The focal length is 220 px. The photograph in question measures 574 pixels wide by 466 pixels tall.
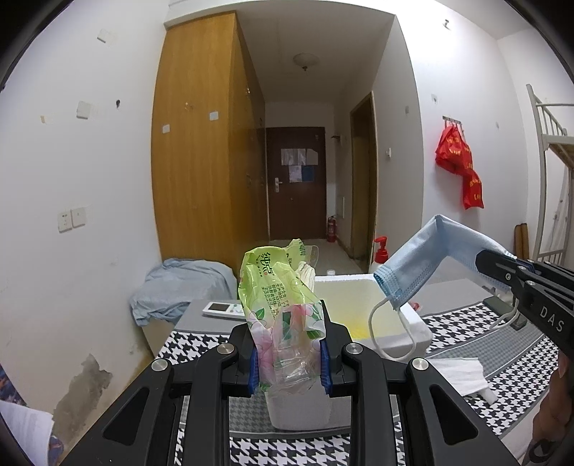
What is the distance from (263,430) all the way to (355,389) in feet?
0.878

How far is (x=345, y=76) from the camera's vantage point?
219.4cm

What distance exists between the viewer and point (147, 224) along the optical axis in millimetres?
1264

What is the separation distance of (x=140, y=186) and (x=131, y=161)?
189 mm

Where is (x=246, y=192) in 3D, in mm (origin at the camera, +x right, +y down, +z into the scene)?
(-373, -506, 1885)

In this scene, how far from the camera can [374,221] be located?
216.3 cm

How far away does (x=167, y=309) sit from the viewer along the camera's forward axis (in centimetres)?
99.3

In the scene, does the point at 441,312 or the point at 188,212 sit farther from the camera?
the point at 188,212

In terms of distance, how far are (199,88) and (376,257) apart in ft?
4.949

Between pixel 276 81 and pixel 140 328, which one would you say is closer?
pixel 140 328

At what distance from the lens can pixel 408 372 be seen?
6.0 centimetres

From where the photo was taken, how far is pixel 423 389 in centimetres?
4.9

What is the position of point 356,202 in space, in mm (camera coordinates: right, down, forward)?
(878, -607, 2723)

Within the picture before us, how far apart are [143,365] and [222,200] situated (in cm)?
120.0

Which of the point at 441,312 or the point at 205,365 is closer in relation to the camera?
the point at 205,365

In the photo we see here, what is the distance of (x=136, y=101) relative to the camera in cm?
91.8

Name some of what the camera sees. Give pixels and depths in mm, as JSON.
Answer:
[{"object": "green tissue pack", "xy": [276, 286], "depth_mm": 99}, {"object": "white foam box", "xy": [401, 322], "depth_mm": 223}]

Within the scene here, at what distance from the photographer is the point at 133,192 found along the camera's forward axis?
1.081 meters
